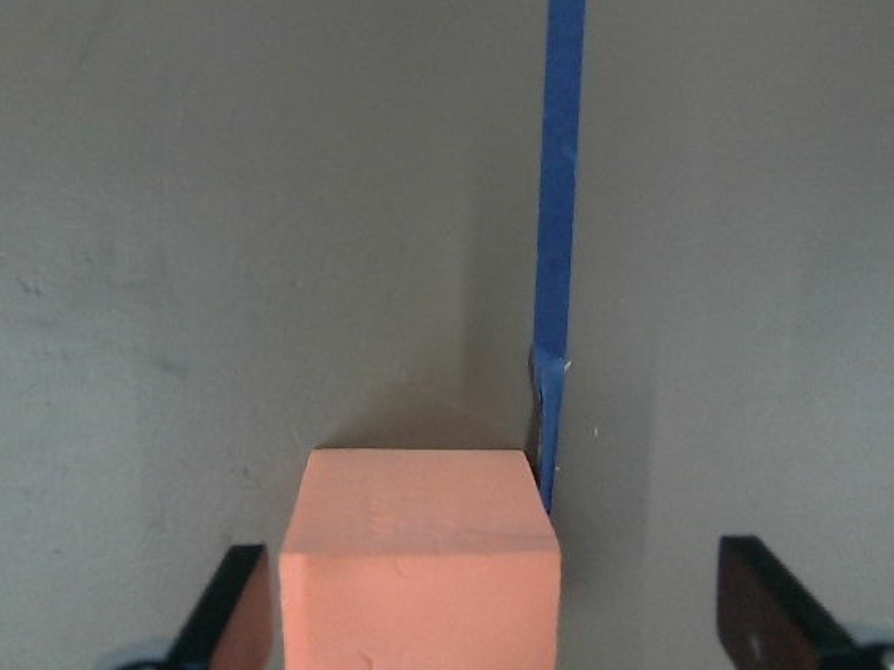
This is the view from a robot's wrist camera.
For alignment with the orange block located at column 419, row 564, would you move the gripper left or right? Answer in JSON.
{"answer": "left"}

